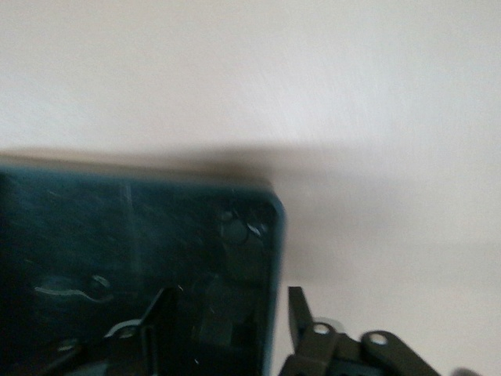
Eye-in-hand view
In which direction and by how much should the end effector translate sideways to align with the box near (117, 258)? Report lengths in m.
0.101 m left

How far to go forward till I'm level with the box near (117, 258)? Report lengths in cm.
8.8 cm

